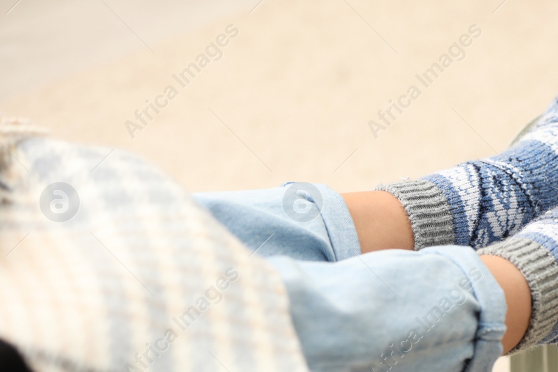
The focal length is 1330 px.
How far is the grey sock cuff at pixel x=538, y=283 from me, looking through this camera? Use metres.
0.915 metres

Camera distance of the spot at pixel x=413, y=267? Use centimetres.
87.0 centimetres

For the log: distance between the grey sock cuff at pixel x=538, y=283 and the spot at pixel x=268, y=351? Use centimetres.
21.5 centimetres

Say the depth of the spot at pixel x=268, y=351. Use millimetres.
791 millimetres

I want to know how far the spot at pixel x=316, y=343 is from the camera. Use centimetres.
82.4 centimetres

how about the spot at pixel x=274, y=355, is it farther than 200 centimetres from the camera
no

